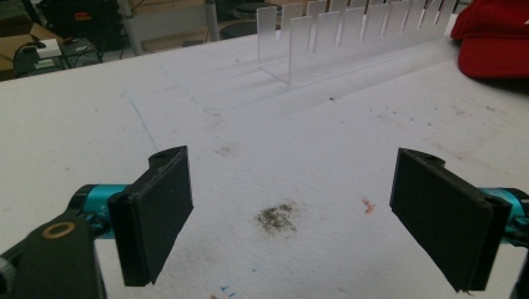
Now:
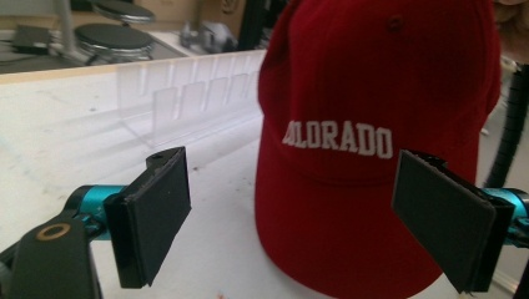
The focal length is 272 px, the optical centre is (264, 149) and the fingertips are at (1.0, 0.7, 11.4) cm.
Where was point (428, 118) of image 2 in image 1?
out of view
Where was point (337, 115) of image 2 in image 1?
out of view
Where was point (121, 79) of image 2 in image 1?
[260, 30]
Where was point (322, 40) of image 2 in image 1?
out of view
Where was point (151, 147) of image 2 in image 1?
[287, 83]
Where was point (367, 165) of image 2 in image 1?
out of view
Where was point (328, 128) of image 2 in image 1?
out of view
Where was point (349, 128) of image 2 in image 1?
out of view
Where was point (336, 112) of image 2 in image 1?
out of view
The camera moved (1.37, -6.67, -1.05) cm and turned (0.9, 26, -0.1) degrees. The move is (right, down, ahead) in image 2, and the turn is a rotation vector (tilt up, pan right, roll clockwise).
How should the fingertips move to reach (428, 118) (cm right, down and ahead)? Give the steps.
Match in image 1: out of view, so can't triangulate
Depth by eye ~ 15.2 cm
Right of the camera = (x - centre x) * depth / focal length = (428 - 264) * 15.2 / 272 = 9.2 cm
Down from the camera = (y - centre y) * depth / focal length = (118 - 149) * 15.2 / 272 = -1.7 cm
From the fingertips = (right, down, depth) - fingertips = (9.2, -1.7, 15.2) - (1.0, 0.7, 11.4) = (8.2, -2.4, 3.8) cm
Would closing now pinch that exact spot? no
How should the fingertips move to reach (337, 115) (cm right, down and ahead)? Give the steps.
Match in image 1: out of view, so can't triangulate
Depth by eye ~ 16.6 cm
Right of the camera = (x - centre x) * depth / focal length = (337 - 264) * 16.6 / 272 = 4.5 cm
Down from the camera = (y - centre y) * depth / focal length = (115 - 149) * 16.6 / 272 = -2.1 cm
From the fingertips = (right, down, depth) - fingertips = (4.5, -2.1, 16.6) - (1.0, 0.7, 11.4) = (3.5, -2.8, 5.2) cm
Would closing now pinch that exact spot? no
